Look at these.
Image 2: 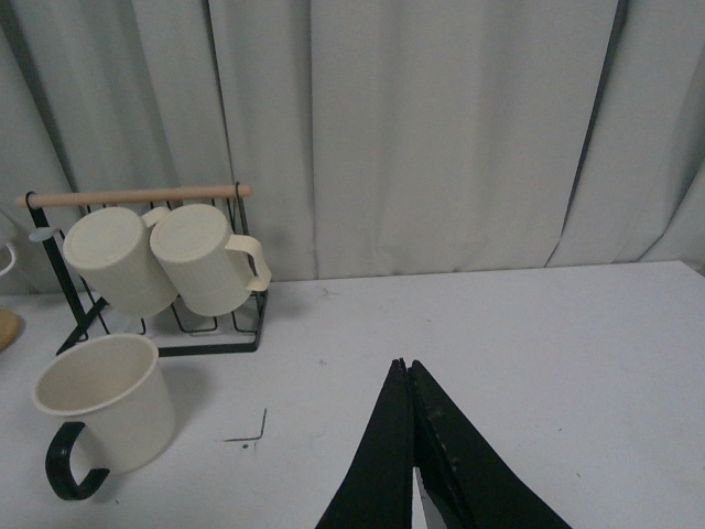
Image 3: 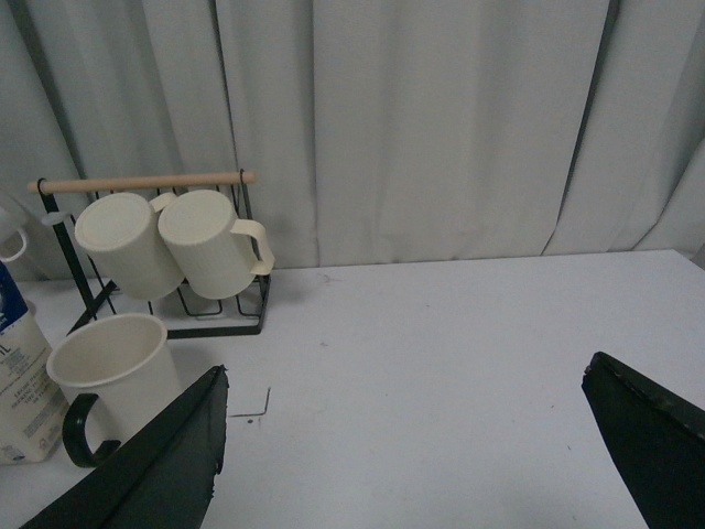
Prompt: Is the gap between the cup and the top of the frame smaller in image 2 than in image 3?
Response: No.

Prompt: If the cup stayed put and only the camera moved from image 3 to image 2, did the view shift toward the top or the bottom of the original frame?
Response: The top.

